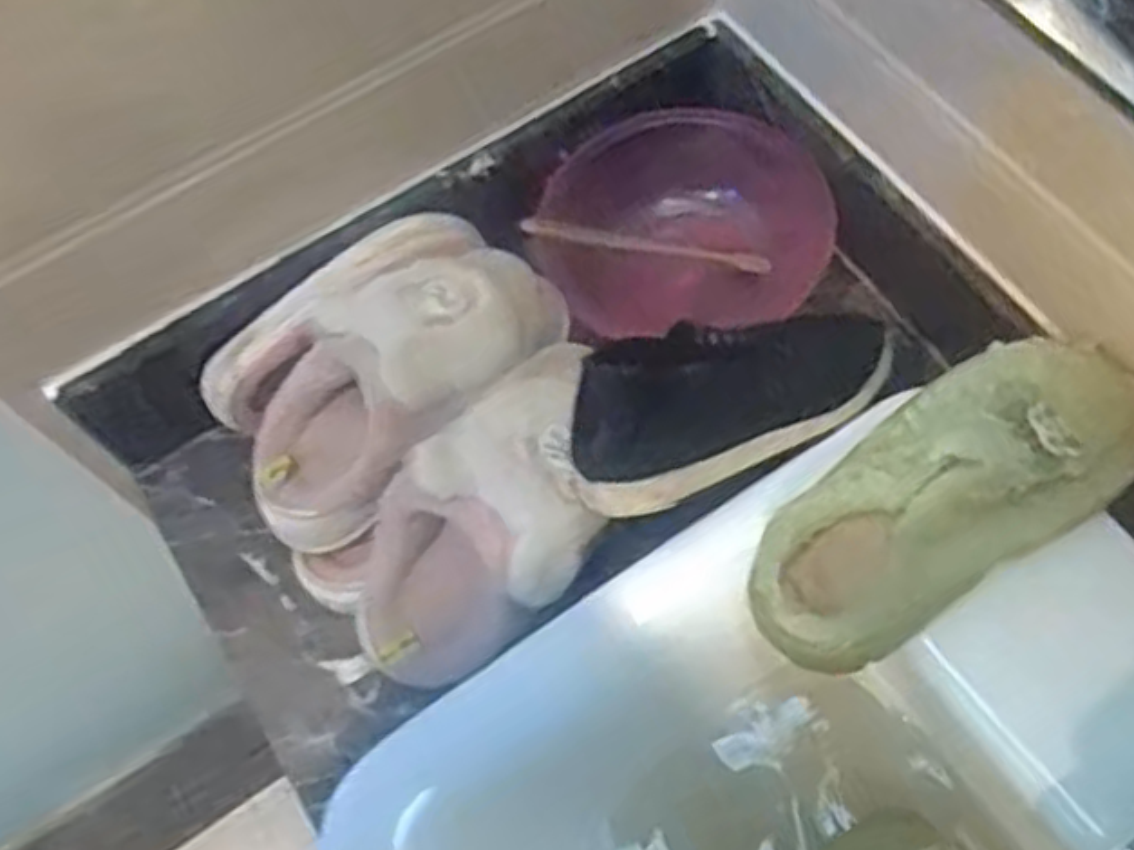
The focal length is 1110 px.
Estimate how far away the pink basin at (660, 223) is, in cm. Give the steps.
Edges: (522, 223), (837, 223)
Physical size across the view ≈ 22.3 cm
Size in the image = 837 - 522 = 315 px
Depth = focal length × physical size / size in the image = 1110 × 22.3 / 315 = 78.6 cm
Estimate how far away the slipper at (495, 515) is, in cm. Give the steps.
Edges: (585, 347), (387, 677)
Physical size across the view ≈ 21.8 cm
Size in the image = √((585 - 387)² + (677 - 347)²) = 385 px
Depth = focal length × physical size / size in the image = 1110 × 21.8 / 385 = 62.9 cm
